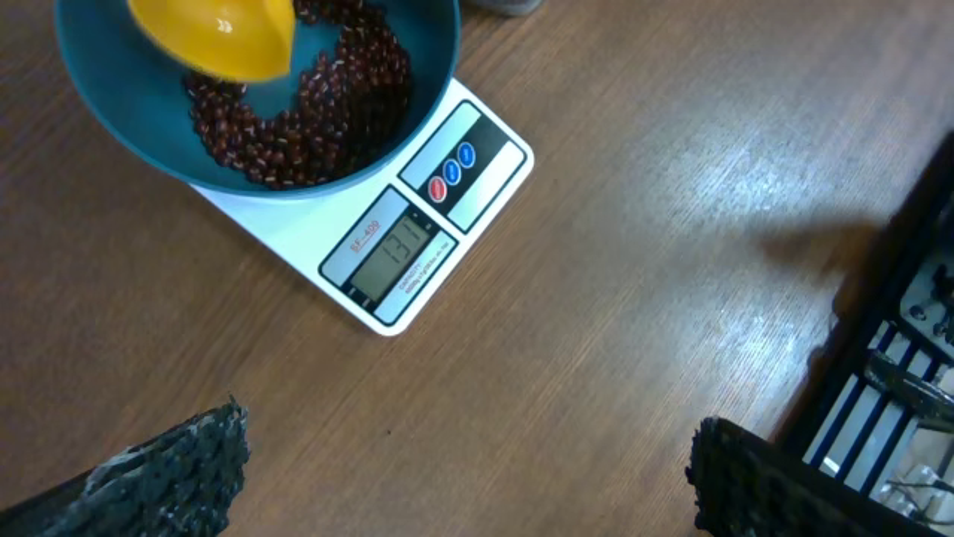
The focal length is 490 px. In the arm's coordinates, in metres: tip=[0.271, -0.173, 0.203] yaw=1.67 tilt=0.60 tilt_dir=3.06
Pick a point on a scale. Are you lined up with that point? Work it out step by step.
Scale: at (376, 239)
Going straight down, the gripper lands at: (434, 368)
Gap right in the picture ≈ -0.037 m
Gap up in the picture ≈ 0.077 m
Picture right, in the arm's axes = (cos(yaw), sin(yaw)) = (cos(1.67), sin(1.67)) = (-0.099, 0.995)
Picture up, in the arm's axes = (-sin(yaw), cos(yaw)) = (-0.995, -0.099)
Move = gap right × picture right + gap up × picture up = -0.037 × (-0.099, 0.995) + 0.077 × (-0.995, -0.099) = (-0.073, -0.044) m
Goal = tip + move = (0.271, -0.173) + (-0.073, -0.044) = (0.198, -0.217) m
Distance to move = √((-0.073)² + (-0.044)²) = 0.085 m
Lined up (within 0.02 m)? 0.085 ≥ 0.02, so no
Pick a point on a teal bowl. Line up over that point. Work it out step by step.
Teal bowl: at (127, 76)
Going straight down, the gripper lands at: (434, 368)
Gap right in the picture ≈ -0.152 m
Gap up in the picture ≈ 0.141 m
Picture right, in the arm's axes = (cos(yaw), sin(yaw)) = (cos(1.67), sin(1.67)) = (-0.099, 0.995)
Picture up, in the arm's axes = (-sin(yaw), cos(yaw)) = (-0.995, -0.099)
Move = gap right × picture right + gap up × picture up = -0.152 × (-0.099, 0.995) + 0.141 × (-0.995, -0.099) = (-0.125, -0.165) m
Goal = tip + move = (0.271, -0.173) + (-0.125, -0.165) = (0.146, -0.338) m
Distance to move = √((-0.125)² + (-0.165)²) = 0.207 m
Already lined up (within 0.02 m)? 0.207 ≥ 0.02, so no
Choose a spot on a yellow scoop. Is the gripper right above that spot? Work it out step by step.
Yellow scoop: at (227, 36)
Going straight down, the gripper lands at: (434, 368)
Gap right in the picture ≈ -0.098 m
Gap up in the picture ≈ 0.151 m
Picture right, in the arm's axes = (cos(yaw), sin(yaw)) = (cos(1.67), sin(1.67)) = (-0.099, 0.995)
Picture up, in the arm's axes = (-sin(yaw), cos(yaw)) = (-0.995, -0.099)
Move = gap right × picture right + gap up × picture up = -0.098 × (-0.099, 0.995) + 0.151 × (-0.995, -0.099) = (-0.141, -0.112) m
Goal = tip + move = (0.271, -0.173) + (-0.141, -0.112) = (0.130, -0.285) m
Distance to move = √((-0.141)² + (-0.112)²) = 0.180 m
Lined up (within 0.02 m)? 0.180 ≥ 0.02, so no
